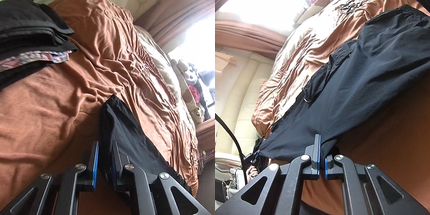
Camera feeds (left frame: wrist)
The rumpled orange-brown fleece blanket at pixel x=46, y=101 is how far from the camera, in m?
The rumpled orange-brown fleece blanket at pixel x=46, y=101 sits about 0.197 meters away.
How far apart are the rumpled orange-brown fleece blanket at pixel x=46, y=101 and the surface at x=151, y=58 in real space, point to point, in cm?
Approximately 82.1 centimeters.
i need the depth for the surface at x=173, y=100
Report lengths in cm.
Close to 78.1 centimeters.
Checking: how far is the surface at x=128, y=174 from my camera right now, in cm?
I'd say 7.0 centimeters.
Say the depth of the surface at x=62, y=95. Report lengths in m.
Approximately 0.224 meters.
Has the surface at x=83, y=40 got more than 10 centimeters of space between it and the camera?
Yes
